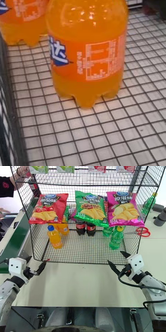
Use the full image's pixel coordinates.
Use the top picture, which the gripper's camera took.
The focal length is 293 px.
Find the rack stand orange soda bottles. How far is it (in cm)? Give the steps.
Position in the image: (86, 27)
Edge pixels: (47, 27), (127, 27)
Apparent size = 127 - 47 = 80 px
Physical size ≈ 5.8 cm
Distance from the camera = focal length * physical size / apparent size = 293 * 5.8 / 80 = 21.2 cm
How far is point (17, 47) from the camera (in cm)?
33.1
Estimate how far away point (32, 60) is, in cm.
31.0
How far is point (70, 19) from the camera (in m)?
0.198
